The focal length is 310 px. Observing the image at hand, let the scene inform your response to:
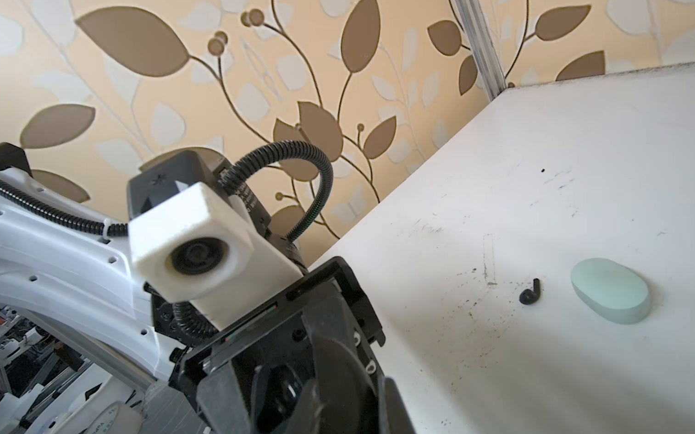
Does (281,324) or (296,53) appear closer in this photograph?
(281,324)

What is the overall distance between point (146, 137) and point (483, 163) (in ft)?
1.99

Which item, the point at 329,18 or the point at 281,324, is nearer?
the point at 281,324

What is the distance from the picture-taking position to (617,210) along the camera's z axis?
343mm

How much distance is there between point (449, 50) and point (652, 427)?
732mm

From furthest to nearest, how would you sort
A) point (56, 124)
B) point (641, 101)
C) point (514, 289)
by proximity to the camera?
1. point (56, 124)
2. point (641, 101)
3. point (514, 289)

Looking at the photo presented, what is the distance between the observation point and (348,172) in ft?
2.34

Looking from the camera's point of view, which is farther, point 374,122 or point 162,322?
point 374,122

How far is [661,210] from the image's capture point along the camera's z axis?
1.033 feet

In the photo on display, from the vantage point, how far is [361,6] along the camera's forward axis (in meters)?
0.64

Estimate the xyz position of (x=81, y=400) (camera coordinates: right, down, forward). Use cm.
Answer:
(-55.0, 35.6, 63.7)

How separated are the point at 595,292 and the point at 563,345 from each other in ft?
0.17

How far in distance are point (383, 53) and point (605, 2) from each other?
388 mm

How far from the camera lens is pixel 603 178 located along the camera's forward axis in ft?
1.27

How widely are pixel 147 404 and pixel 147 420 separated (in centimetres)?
4.6

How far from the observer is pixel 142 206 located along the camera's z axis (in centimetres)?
11.1

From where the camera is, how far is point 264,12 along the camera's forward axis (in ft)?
1.89

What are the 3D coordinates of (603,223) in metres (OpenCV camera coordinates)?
(0.284, 0.007, 0.340)

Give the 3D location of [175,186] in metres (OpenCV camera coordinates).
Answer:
(-0.063, -0.010, 0.113)

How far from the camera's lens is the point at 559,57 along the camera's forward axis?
2.071 feet

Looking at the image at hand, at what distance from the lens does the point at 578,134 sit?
1.547 ft

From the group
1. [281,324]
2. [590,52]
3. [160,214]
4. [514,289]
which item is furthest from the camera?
[590,52]

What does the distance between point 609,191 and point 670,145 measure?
0.291 feet
